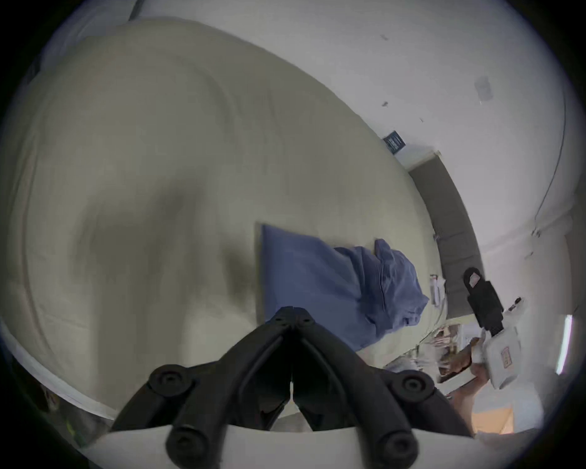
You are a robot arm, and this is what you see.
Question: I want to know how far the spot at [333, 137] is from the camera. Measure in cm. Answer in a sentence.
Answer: The distance between the lens and the spot at [333, 137] is 38.5 centimetres.

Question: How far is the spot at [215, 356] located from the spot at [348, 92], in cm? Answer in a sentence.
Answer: The vector from the spot at [215, 356] to the spot at [348, 92] has a length of 116.9 centimetres.

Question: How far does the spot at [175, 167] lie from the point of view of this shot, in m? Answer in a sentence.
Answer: The camera sees the spot at [175, 167] at a depth of 0.137 metres.

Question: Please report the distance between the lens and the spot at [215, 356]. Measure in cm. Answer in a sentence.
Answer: The distance between the lens and the spot at [215, 356] is 11.0 centimetres.

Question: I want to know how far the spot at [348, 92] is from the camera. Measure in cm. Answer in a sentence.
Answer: Relative to the camera, the spot at [348, 92] sits at a depth of 75.4 centimetres.

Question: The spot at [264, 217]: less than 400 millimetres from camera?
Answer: Yes

